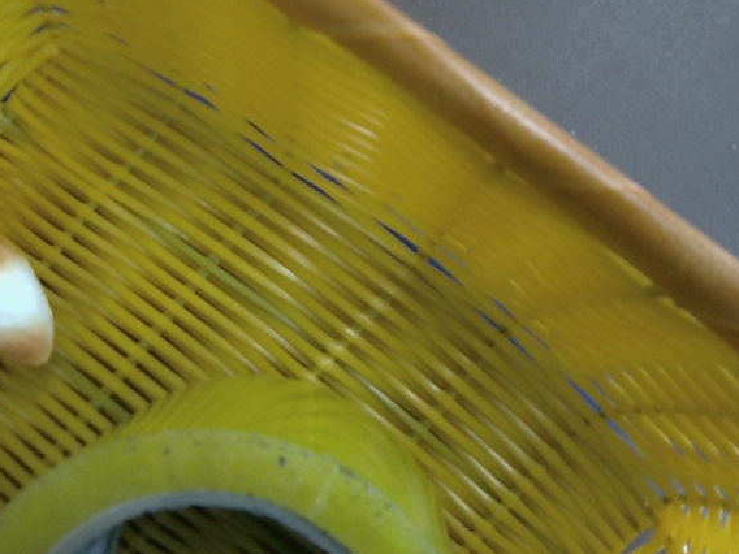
Which is the far one, the spot at (643,448) or the spot at (145,429)?

spot at (643,448)

Report the depth value at the spot at (72,549). Give it in centimetres. Number only.

10.8

What is the depth value of the spot at (42,242) in centimetres? Number only.

16.6

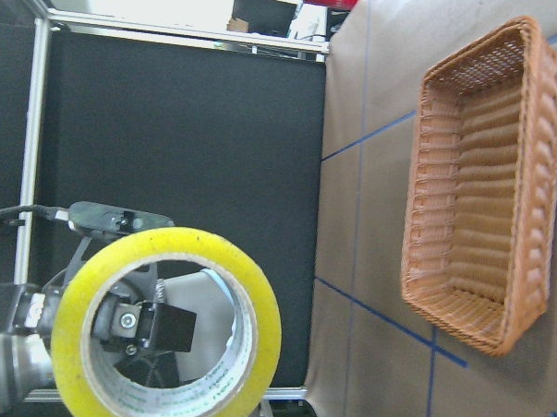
Which is the far one, the spot at (407,171) or the spot at (380,173)?

spot at (380,173)

Report the depth value at the spot at (382,321). Give it in centimetres. Number only.

87.7

What is the depth value of the spot at (485,144) in centimetres? Number only.

56.3

